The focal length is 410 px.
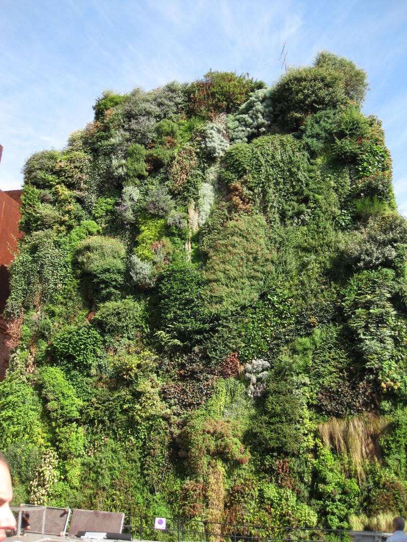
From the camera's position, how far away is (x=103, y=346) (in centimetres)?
1257

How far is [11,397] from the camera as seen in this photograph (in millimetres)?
12281

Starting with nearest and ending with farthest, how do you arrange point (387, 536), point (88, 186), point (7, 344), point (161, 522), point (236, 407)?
point (387, 536)
point (161, 522)
point (236, 407)
point (7, 344)
point (88, 186)

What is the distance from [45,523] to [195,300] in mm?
6332

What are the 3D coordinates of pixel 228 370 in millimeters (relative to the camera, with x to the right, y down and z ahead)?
(662, 2668, 10977)

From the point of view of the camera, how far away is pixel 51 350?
12.6m

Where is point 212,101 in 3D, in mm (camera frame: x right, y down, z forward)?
(369, -6759, 16266)

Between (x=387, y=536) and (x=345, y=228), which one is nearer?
(x=387, y=536)

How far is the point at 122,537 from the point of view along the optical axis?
305 inches

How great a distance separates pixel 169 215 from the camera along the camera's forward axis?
546 inches

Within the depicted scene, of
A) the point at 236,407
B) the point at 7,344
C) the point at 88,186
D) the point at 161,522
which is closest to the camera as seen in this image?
the point at 161,522

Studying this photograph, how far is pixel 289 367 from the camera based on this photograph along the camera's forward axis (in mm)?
10281

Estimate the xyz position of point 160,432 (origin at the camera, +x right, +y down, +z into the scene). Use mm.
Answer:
(-1107, 4199, 10602)

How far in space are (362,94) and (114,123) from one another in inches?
377

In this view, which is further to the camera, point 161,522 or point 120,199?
point 120,199

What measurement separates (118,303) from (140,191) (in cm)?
450

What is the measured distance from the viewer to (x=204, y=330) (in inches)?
454

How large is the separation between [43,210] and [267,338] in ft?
31.2

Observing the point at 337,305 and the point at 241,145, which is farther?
the point at 241,145

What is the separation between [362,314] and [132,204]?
868 centimetres

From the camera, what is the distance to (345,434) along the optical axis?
9.34m

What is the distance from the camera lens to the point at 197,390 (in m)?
10.9

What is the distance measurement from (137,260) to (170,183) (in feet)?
10.9
